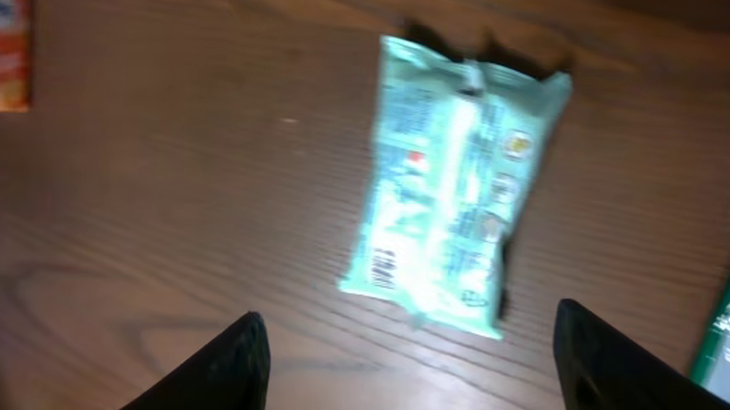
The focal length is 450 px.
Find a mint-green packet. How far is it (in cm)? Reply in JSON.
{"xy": [466, 114], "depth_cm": 18.7}
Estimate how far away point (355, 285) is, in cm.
22.7
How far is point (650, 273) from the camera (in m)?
0.202
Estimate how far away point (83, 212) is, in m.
0.293
